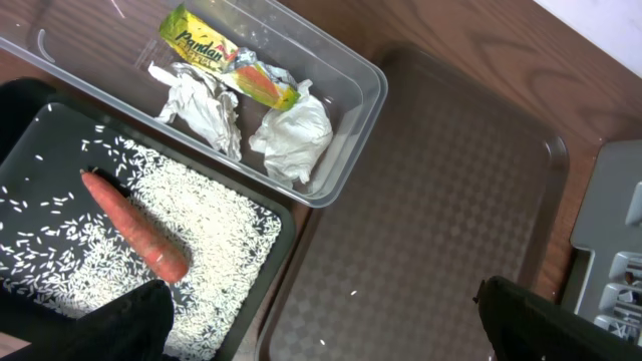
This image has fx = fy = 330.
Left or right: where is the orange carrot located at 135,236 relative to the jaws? left
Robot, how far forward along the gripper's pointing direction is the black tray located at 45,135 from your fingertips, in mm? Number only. 211
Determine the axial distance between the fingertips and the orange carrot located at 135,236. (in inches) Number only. 6.6
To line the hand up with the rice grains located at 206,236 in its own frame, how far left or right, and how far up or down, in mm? left by 117 / down by 120
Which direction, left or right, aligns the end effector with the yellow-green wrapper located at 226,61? left
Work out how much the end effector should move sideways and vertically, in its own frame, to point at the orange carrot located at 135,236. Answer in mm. left by 168 / down by 100
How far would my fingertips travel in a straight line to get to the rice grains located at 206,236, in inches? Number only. 10.1
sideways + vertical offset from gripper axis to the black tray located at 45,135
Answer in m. left by 0.253 / down by 0.020
